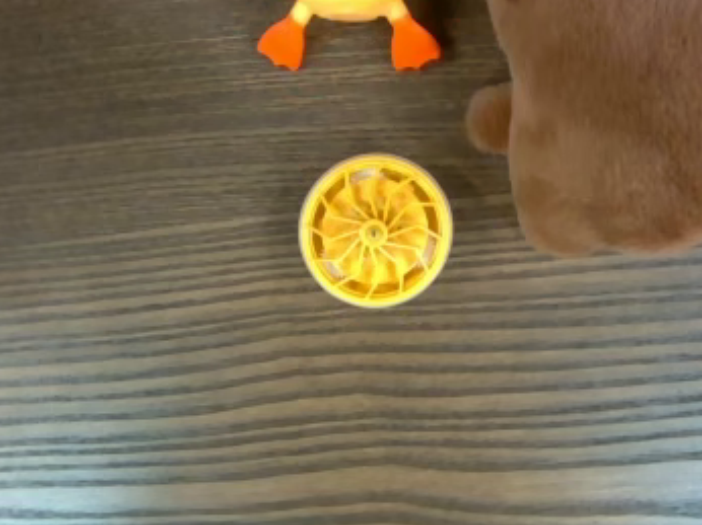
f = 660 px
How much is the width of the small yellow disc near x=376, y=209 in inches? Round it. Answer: About 2 inches.
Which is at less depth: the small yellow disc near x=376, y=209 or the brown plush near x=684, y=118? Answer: The brown plush.
